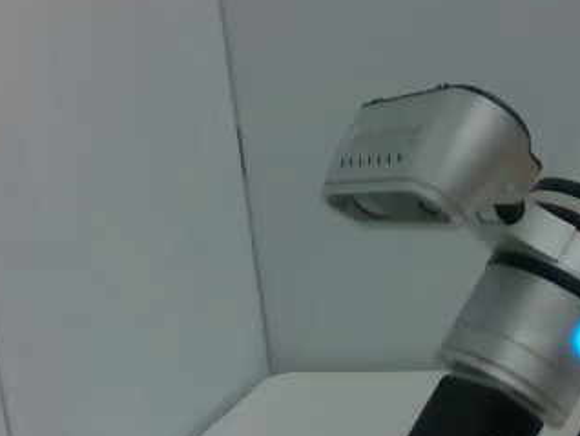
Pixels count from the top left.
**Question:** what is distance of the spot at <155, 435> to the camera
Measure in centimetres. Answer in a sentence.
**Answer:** The spot at <155, 435> sits 80 centimeters from the camera.

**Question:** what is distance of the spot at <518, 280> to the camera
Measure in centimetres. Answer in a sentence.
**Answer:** The spot at <518, 280> sits 44 centimeters from the camera.

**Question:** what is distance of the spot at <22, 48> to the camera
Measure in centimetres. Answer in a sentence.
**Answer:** The spot at <22, 48> sits 68 centimeters from the camera.

